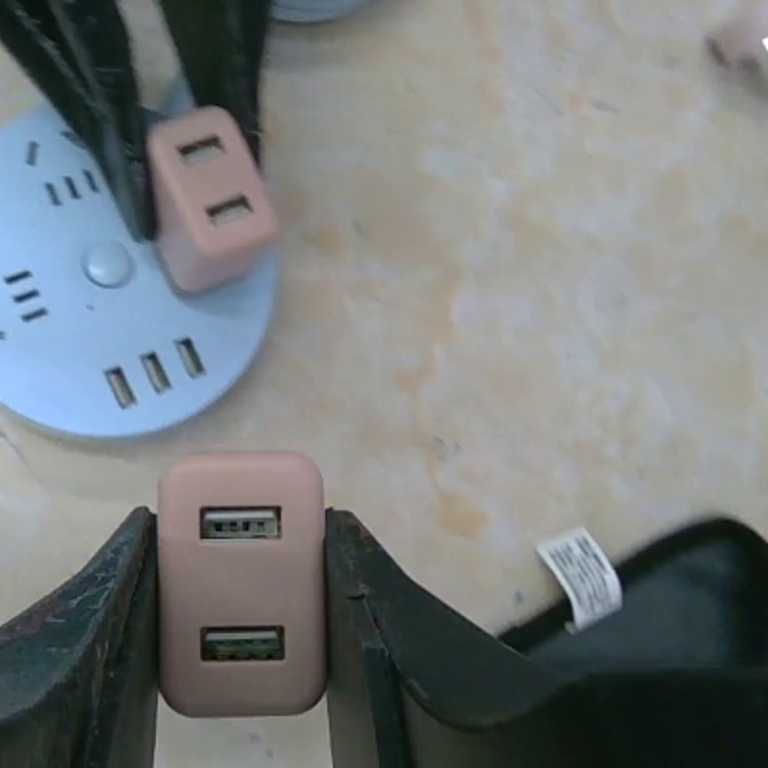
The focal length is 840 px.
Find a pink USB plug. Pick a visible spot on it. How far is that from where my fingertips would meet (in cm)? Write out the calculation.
Where the fingertips would meet: at (251, 536), depth ~ 14.9 cm
Pink USB plug: at (220, 224), depth ~ 22.1 cm
Forward = object depth - fingertip depth = 22.1 - 14.9 = 7.2 cm
Right of the fingertips ~ -1.0 cm
Down from the fingertips ~ -7.3 cm
Distance = sqrt(forward**2 + right**2 + down**2) = sqrt(7.2**2 + (-1.0)**2 + (-7.3)**2) = 10.3 cm
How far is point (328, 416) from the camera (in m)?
0.300
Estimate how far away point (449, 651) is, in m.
0.086
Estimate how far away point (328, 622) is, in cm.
12.7
